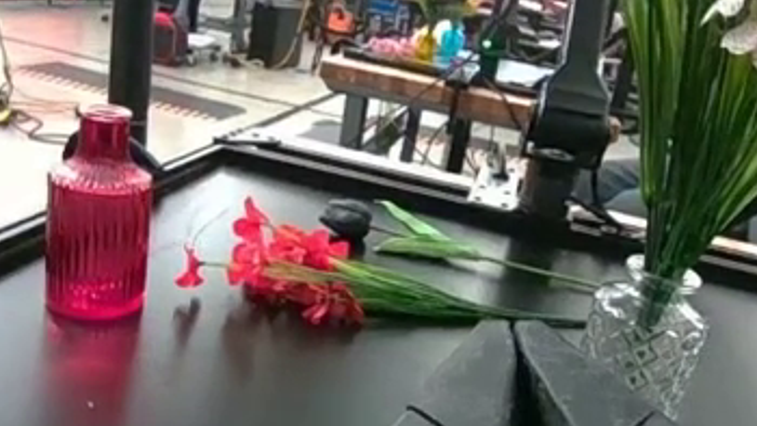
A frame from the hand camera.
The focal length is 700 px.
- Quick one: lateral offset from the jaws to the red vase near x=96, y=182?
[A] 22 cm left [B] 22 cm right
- [A]
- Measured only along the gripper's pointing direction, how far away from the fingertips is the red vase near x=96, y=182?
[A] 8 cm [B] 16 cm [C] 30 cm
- [C]
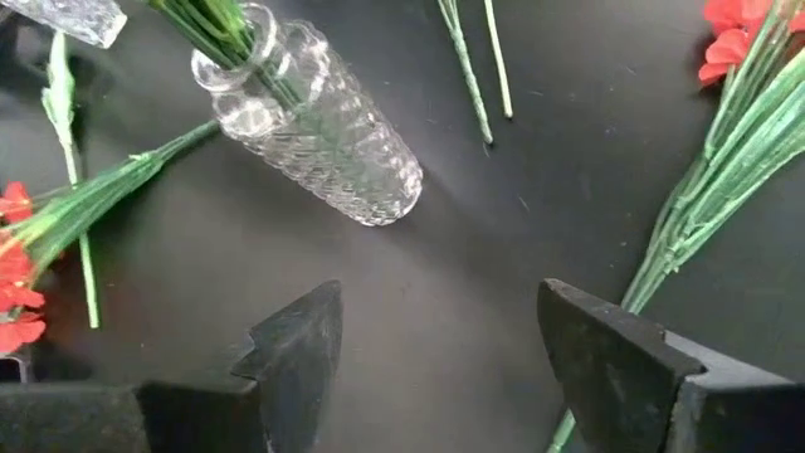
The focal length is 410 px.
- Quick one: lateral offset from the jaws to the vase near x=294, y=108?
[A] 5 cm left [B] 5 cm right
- [A]
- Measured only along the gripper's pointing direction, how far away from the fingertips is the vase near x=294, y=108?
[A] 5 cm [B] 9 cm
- [A]
